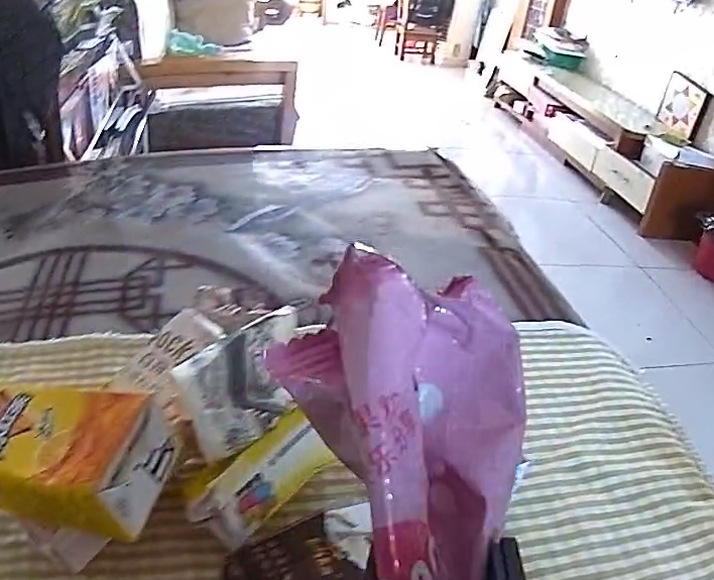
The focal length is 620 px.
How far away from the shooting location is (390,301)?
0.314 ft

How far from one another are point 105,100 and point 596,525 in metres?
1.644

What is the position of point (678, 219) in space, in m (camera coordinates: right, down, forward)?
(1.411, -0.363, 2.510)

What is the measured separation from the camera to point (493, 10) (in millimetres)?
4654

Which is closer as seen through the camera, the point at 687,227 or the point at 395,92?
the point at 687,227

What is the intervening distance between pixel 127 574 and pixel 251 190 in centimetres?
47.0

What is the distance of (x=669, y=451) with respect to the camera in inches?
15.08

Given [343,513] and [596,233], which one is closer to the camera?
[343,513]

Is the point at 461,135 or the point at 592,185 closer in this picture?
the point at 592,185

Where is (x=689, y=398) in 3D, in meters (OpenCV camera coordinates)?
(0.965, 0.294, 1.605)

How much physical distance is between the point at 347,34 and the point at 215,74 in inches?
128.44

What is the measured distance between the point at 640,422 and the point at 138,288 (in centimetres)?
41.1

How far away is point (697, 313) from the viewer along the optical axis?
6.695 ft

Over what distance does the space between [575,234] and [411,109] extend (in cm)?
160.8

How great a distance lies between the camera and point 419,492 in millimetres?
89

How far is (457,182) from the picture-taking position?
2.471ft

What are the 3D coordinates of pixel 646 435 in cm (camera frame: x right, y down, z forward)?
(20.4, 9.9, 39.6)

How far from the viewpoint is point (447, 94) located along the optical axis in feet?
13.481

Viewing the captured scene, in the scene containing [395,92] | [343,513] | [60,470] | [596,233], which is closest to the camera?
[60,470]

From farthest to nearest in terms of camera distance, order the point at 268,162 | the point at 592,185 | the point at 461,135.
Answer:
the point at 461,135, the point at 592,185, the point at 268,162

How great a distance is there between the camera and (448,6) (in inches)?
186.87

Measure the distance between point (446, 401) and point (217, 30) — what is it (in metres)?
3.433

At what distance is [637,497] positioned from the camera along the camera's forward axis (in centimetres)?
34.6
